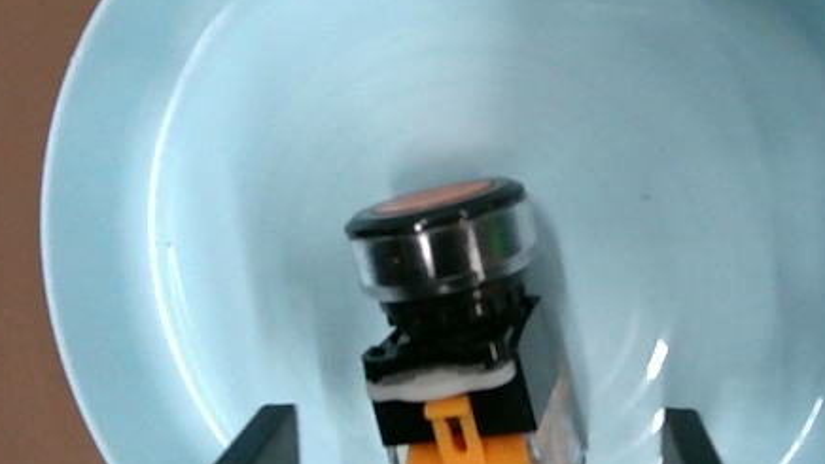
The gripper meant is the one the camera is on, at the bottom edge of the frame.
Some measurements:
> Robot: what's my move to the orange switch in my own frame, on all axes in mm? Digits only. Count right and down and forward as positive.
[-1, -34, -38]
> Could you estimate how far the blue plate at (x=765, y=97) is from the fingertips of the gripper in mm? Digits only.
99
